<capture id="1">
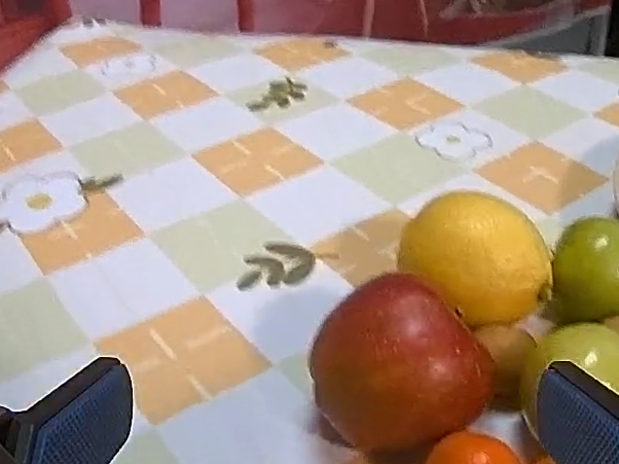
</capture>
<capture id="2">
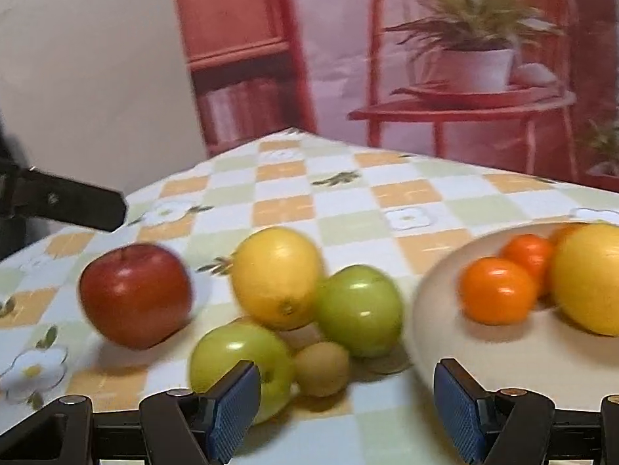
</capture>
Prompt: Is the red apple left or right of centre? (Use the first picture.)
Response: right

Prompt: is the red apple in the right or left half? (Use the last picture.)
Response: left

